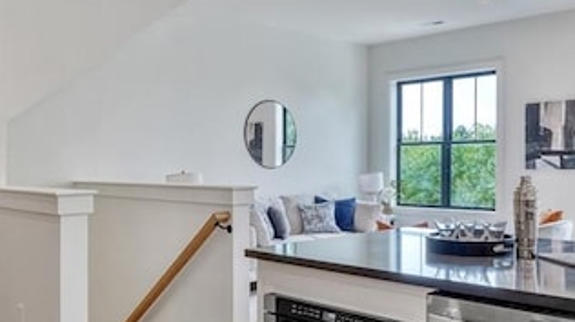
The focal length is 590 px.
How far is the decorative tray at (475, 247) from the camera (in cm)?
206.8
